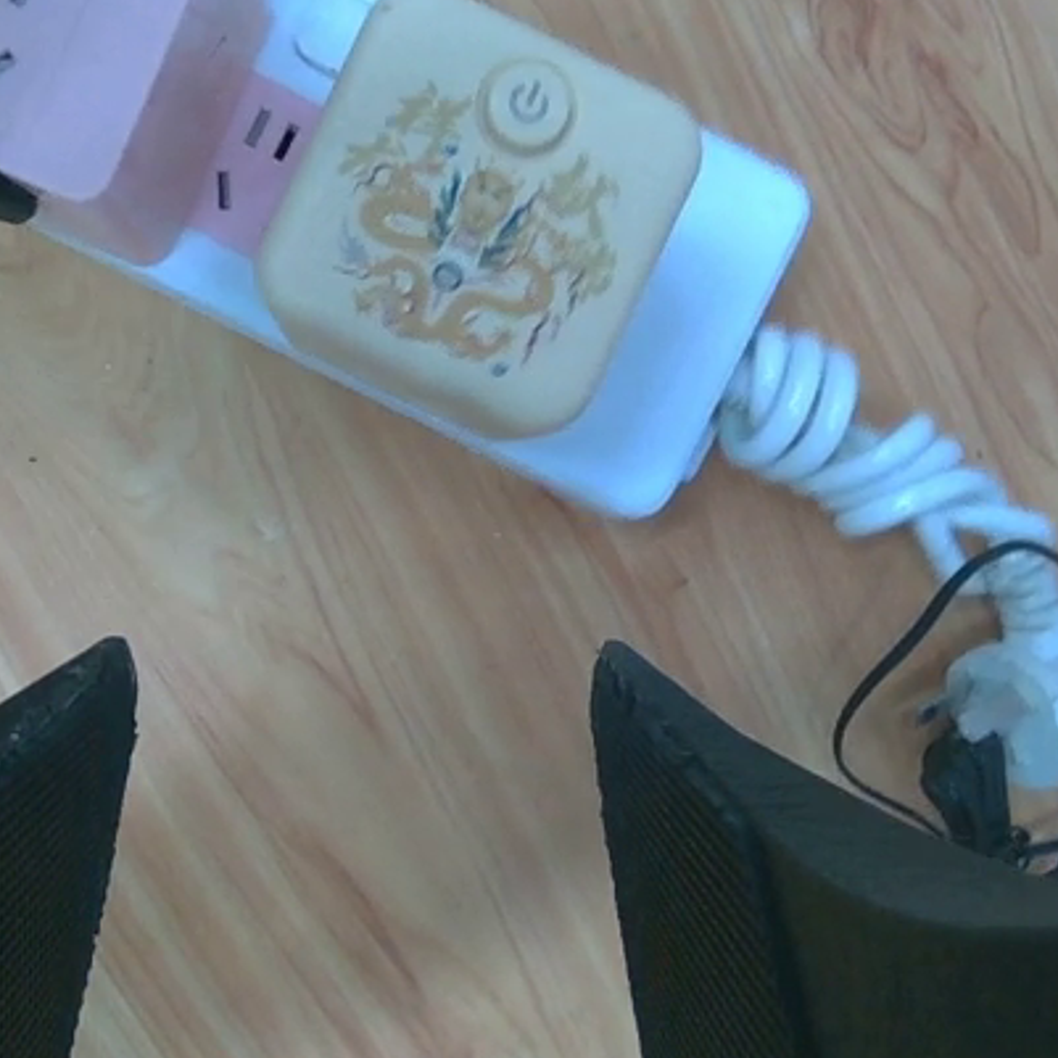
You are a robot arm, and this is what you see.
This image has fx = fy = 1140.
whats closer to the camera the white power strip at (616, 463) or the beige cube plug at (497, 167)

the beige cube plug

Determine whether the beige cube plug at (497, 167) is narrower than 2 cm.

no

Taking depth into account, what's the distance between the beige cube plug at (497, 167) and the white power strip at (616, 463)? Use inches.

about 3.3 in

